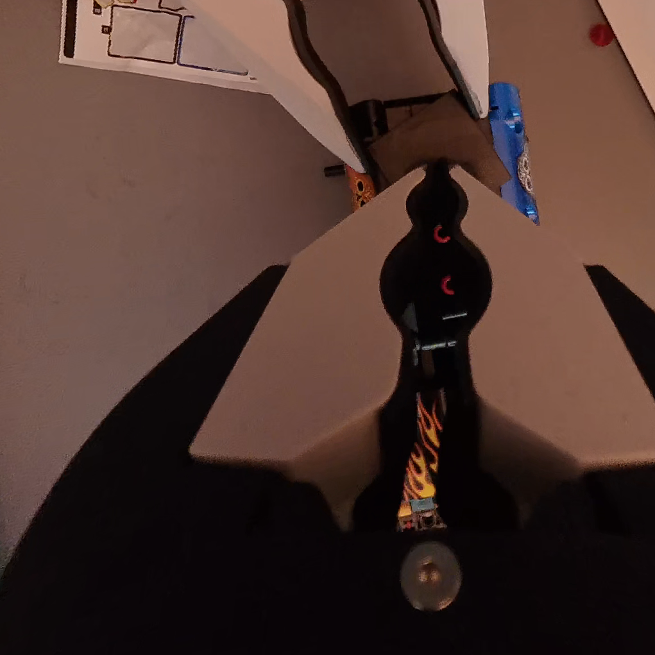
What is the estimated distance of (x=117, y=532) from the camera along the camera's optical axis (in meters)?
0.068

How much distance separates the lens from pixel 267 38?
125mm

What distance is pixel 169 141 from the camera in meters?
0.250

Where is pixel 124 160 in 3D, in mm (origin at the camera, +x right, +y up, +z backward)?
(-92, 82, -254)

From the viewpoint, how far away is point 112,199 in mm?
257

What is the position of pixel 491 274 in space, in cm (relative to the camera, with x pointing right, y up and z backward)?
(3.0, 1.0, -8.9)

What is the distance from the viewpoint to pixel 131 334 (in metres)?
0.263

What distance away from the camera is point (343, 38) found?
23.1cm

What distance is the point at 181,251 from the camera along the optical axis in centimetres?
25.5

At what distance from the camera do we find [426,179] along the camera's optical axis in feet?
0.379

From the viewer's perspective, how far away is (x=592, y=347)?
2.93 inches
